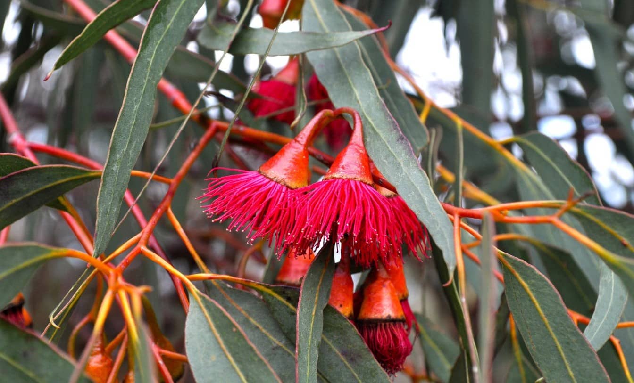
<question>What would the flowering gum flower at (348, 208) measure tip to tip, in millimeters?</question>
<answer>Around 44 millimeters</answer>
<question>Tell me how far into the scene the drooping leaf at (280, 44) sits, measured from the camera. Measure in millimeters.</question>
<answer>Around 314 millimeters</answer>
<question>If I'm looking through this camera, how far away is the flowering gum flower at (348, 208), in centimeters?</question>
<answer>Around 27 centimeters</answer>
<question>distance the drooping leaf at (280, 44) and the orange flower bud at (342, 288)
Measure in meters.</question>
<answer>Around 0.09 meters</answer>
